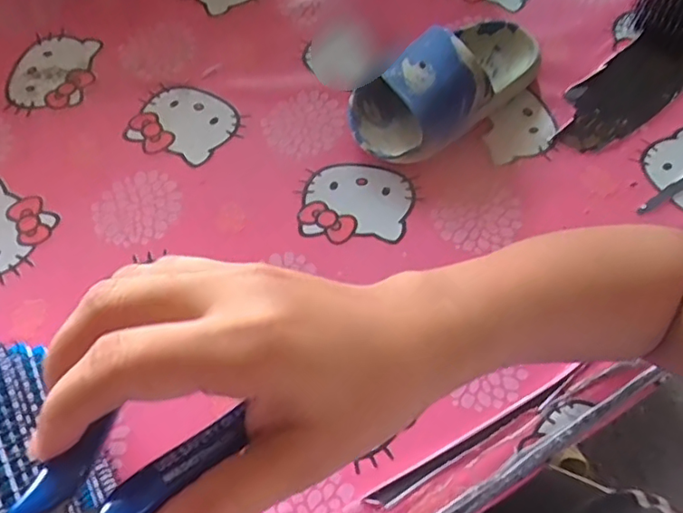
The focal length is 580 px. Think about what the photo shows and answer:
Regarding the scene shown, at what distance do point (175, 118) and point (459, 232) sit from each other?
25.0cm

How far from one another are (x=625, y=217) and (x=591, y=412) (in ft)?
0.511

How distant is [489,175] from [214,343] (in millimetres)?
344

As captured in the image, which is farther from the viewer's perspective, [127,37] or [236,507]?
[127,37]

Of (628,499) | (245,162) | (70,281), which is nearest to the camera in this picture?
(70,281)

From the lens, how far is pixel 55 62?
0.504 m

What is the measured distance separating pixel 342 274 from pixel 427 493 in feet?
0.510

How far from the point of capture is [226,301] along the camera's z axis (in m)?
0.172

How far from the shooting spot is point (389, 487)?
1.166 feet

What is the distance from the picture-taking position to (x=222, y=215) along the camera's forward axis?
440 millimetres

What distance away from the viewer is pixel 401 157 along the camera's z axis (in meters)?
0.445

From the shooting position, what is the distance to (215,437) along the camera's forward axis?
0.185 m

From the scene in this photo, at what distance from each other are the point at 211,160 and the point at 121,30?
169mm

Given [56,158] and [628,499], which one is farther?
[628,499]

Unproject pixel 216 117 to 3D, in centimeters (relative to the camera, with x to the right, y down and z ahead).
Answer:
(-10.4, -11.5, 48.3)

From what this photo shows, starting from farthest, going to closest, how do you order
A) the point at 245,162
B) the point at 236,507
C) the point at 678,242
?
the point at 245,162, the point at 678,242, the point at 236,507

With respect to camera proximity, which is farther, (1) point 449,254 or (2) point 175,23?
(2) point 175,23

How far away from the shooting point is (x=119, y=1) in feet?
1.768

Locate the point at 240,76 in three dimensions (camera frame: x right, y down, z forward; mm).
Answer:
(-87, -154, 500)

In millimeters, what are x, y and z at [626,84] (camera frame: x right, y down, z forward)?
(251, -151, 514)

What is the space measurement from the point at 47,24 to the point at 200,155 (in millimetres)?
211

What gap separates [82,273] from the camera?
421 millimetres

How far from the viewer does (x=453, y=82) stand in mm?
436
